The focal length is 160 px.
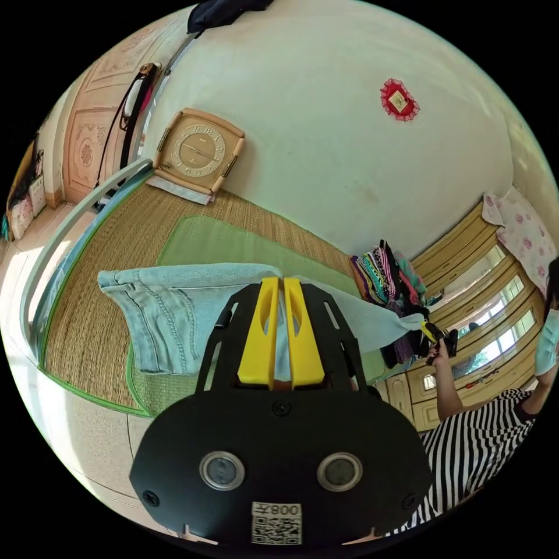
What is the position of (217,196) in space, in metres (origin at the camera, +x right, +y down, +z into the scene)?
(-0.403, -0.546, 0.886)

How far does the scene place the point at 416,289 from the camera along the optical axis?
137.2cm

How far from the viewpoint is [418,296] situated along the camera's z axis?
4.541 ft

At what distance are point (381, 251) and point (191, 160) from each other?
1.588 meters

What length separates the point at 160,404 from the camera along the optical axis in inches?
11.25

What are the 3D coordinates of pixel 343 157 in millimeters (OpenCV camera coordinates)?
(387, -809, 818)

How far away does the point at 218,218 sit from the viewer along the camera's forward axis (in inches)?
31.22

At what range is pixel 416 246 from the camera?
1610 mm

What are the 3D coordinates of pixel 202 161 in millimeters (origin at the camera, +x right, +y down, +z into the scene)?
(-453, -697, 703)

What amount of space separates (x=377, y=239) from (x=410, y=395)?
6.430 ft

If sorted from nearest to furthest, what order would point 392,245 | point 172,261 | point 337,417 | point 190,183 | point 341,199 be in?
1. point 337,417
2. point 172,261
3. point 190,183
4. point 341,199
5. point 392,245

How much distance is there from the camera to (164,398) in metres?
0.303

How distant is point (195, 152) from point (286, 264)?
0.844 metres

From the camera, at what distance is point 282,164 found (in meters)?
0.856

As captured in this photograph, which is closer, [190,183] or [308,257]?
[190,183]

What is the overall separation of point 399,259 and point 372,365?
1146 mm

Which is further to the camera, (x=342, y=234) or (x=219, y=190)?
(x=342, y=234)

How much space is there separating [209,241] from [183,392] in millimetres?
601

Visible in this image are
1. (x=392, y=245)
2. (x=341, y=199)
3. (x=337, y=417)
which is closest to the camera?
(x=337, y=417)

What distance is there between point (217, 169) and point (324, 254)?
0.973m

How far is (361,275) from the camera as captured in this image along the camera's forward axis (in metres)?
1.377

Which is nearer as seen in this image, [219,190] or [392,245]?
[219,190]

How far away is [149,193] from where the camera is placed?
0.591 metres
